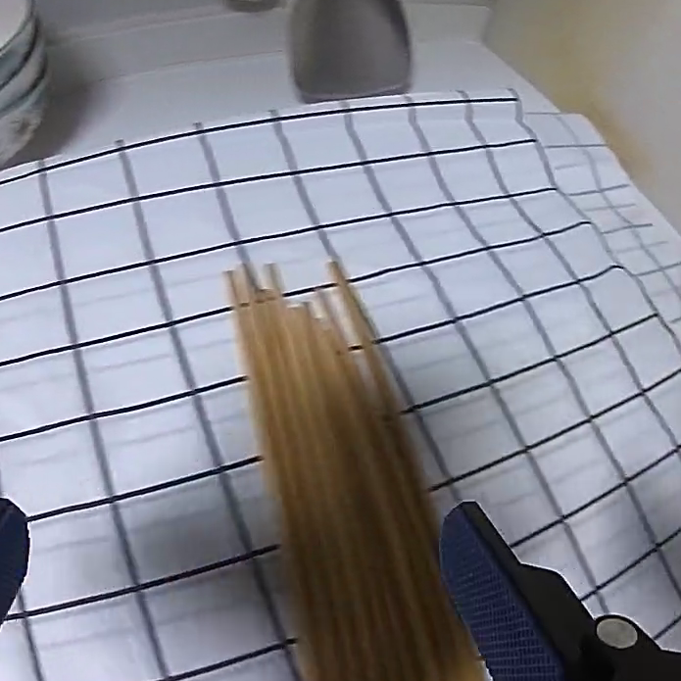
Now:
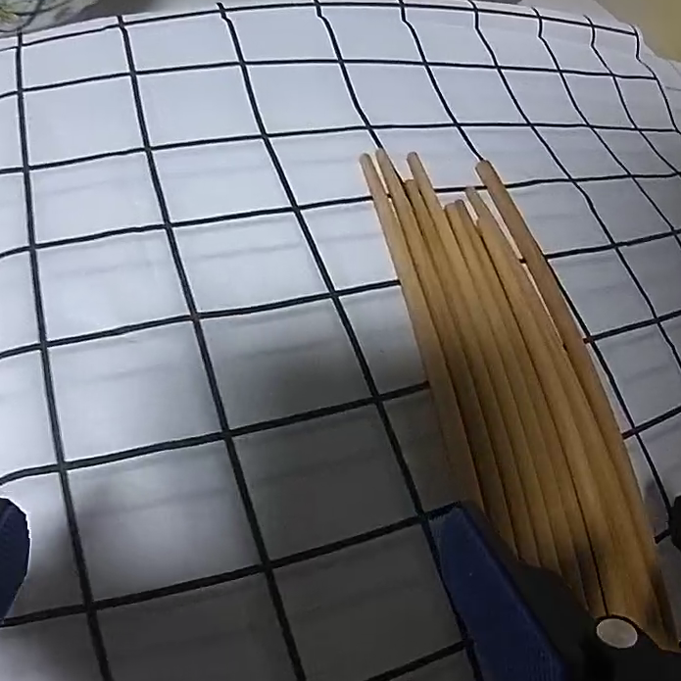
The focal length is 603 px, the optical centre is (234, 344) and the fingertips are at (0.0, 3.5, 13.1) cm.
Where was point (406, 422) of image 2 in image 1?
[242, 487]
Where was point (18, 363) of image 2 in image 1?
out of view
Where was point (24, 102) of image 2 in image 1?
out of view
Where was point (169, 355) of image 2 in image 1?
[74, 445]
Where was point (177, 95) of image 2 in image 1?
[84, 234]
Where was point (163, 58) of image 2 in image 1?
[73, 201]
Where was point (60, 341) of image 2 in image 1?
[2, 438]
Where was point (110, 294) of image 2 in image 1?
[35, 402]
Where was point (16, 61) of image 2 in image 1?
out of view
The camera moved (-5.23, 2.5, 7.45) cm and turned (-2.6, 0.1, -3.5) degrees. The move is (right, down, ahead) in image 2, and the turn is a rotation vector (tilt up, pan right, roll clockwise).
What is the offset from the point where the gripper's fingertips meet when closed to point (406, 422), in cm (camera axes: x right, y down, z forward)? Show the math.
In image 1: (242, 487)
Lens distortion: small
Corrected for the turn = (242, 487) rotated by (2.6, -0.1, 3.5) degrees = (233, 459)
Disparity in x = 233 - 406 = -173 px
Pixels from centre = 233 - 234 = -1 px
Depth = (focal length · move right - pixels from centre · move ahead) / disparity = (603 · (-5.23) - (-1) · 7.45) / (-173) = (-3153.69 - (-7.45)) / (-173) = -3146.24 / (-173) = 18.2 cm
Right of the camera ≈ 5.4 cm
Down from the camera ≈ 2.5 cm
Offset = (right, down, depth) - fingertips = (5.4, 2.5, 18.2) - (0.0, 3.5, 13.1) = (5.4, -1.0, 5.1) cm
Between the fingers? no
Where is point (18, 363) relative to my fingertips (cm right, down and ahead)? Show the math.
In image 1: out of view, so can't triangulate
Estimated depth ≈ 17.4 cm
Right of the camera ≈ -6.5 cm
Down from the camera ≈ 0.6 cm
Offset = (right, down, depth) - fingertips = (-6.5, 0.6, 17.4) - (0.0, 3.5, 13.1) = (-6.5, -2.9, 4.3) cm
Between the fingers? no
